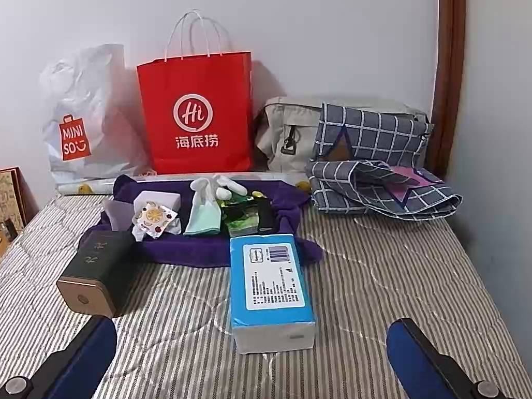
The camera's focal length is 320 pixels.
The red paper bag at (195, 98) lies at a distance from the purple towel at (178, 250) of about 0.334 metres.
The blue tissue pack at (272, 318) lies at a distance from the white plastic bag at (91, 140) of about 0.550 metres.
Edge to edge, the blue tissue pack at (272, 318) spans 0.087 metres.
Measured from the camera, the blue tissue pack at (272, 318) is 0.324 metres away.
Of the white plastic bag at (91, 140) and the purple towel at (178, 250), nearest the camera position is the purple towel.
